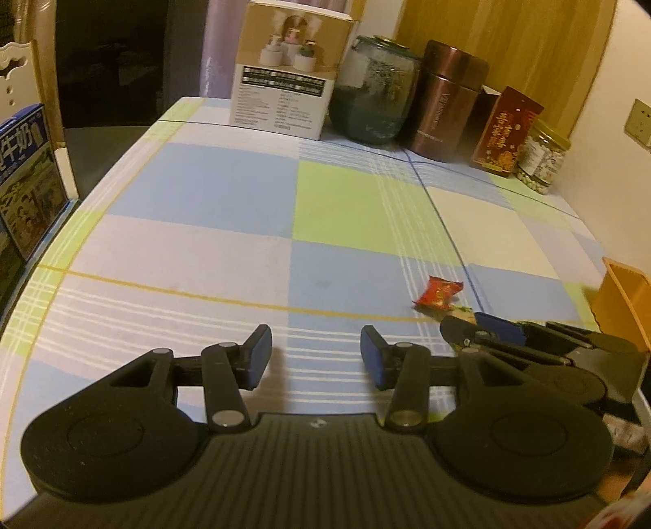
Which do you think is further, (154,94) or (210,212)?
(154,94)

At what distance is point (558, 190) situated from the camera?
0.565 meters

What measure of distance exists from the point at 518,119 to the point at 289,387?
0.546 metres

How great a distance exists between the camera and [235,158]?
0.329 meters

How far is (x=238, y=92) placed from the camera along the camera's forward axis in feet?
1.159

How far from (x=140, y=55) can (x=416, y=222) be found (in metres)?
0.591

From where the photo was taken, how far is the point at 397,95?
0.383 m

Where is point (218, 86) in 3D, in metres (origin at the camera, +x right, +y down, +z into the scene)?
(-0.440, -0.769, 1.161)

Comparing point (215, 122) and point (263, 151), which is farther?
point (215, 122)

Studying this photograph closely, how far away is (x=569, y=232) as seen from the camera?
422 millimetres

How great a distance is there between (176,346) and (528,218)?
0.507m

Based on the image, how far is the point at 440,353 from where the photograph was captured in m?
0.204

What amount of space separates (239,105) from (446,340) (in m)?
0.371

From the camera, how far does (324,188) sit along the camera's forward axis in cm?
32.3

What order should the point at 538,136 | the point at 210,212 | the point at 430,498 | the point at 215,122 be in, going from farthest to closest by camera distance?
the point at 538,136 > the point at 215,122 > the point at 210,212 > the point at 430,498

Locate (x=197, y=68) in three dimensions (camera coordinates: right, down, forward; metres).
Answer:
(-0.303, -0.481, 0.622)

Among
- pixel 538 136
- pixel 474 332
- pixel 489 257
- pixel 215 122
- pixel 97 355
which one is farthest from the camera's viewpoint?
pixel 538 136

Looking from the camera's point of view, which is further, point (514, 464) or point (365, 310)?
point (365, 310)

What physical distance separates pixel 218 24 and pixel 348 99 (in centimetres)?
103.0

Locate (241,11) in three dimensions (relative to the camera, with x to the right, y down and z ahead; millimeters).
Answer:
(-307, -1013, 921)

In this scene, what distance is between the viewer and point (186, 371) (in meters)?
0.091

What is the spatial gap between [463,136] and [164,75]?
58.6 cm

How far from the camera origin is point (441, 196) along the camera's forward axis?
1.233 ft
